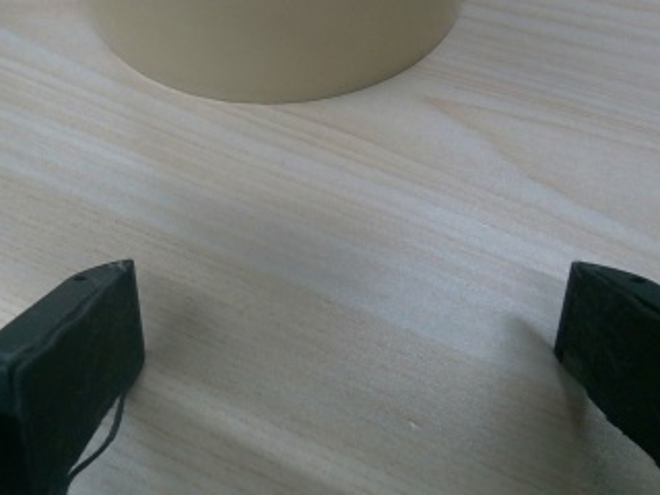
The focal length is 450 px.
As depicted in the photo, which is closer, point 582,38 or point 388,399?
point 388,399

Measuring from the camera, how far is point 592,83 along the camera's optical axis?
0.139m

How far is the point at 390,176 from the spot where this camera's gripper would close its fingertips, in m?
0.029

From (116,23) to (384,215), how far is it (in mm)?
93

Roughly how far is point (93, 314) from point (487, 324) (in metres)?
0.080

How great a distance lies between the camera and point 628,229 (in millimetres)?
115

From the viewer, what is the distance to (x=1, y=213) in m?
0.111

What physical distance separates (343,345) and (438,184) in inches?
1.98

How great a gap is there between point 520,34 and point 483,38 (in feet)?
0.042

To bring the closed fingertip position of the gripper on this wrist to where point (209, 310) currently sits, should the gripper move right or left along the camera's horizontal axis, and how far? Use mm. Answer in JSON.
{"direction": "left", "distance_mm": 30}

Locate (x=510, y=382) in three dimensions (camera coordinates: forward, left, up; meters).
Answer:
(0.096, -0.038, -0.028)

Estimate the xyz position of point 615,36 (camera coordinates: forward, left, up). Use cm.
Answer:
(15.0, -9.3, 6.9)

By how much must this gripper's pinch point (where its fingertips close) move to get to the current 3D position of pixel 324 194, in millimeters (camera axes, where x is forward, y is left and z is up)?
(4, 4, 20)

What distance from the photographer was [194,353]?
96mm

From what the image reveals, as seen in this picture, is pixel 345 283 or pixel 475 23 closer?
pixel 345 283

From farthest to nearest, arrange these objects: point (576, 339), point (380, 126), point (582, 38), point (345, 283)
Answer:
point (582, 38) > point (380, 126) > point (345, 283) > point (576, 339)

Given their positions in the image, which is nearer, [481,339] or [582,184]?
[481,339]

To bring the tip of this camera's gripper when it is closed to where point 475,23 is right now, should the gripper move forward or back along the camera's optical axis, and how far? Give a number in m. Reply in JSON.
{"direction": "forward", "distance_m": 0.038}

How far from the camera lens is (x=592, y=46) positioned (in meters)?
0.147

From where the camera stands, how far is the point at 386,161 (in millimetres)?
122

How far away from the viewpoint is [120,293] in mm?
72

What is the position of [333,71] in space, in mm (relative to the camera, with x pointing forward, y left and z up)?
(123, -1, 49)

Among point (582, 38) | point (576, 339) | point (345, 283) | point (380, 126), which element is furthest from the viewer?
point (582, 38)

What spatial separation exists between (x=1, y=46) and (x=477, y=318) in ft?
0.547

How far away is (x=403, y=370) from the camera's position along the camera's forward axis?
96mm

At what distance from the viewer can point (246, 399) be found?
92 mm

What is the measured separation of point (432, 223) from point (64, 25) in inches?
5.42
